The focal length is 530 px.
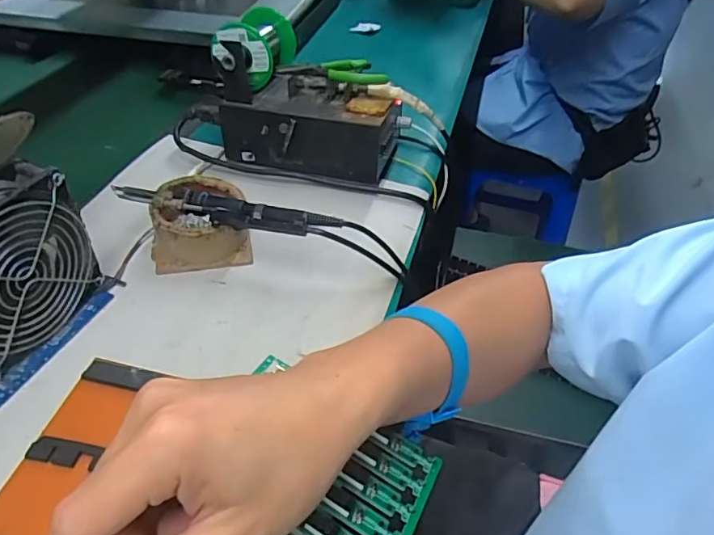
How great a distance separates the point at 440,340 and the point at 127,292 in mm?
284

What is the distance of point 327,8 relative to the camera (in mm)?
947

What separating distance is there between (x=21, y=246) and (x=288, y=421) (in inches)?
10.23

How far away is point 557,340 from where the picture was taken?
0.36 meters

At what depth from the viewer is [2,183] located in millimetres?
355

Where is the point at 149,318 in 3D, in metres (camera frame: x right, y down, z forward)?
(-0.171, 0.042, 0.427)

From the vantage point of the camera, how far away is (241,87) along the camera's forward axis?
55.0cm

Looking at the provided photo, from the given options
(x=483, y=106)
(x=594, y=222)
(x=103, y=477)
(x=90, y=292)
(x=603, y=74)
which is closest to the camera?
(x=103, y=477)

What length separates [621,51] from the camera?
0.95 meters

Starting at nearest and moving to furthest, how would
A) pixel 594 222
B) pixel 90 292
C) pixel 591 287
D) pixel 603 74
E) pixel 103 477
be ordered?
pixel 103 477 < pixel 591 287 < pixel 90 292 < pixel 603 74 < pixel 594 222

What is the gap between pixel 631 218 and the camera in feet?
6.29

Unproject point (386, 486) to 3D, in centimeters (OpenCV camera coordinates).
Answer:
(1.6, 11.9, 28.5)

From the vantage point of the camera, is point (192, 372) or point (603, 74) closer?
point (192, 372)

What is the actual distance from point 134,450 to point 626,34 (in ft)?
3.42

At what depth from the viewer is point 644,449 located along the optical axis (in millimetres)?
311

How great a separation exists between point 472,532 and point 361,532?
0.960ft

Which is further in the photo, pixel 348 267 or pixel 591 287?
pixel 348 267

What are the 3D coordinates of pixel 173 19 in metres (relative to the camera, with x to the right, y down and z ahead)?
(-0.265, -0.357, 0.751)

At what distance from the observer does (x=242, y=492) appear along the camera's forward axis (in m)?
0.20

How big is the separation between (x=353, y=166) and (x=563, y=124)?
0.69 m

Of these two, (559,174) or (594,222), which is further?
(594,222)

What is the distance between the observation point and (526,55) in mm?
1116

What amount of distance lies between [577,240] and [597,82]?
0.82 m
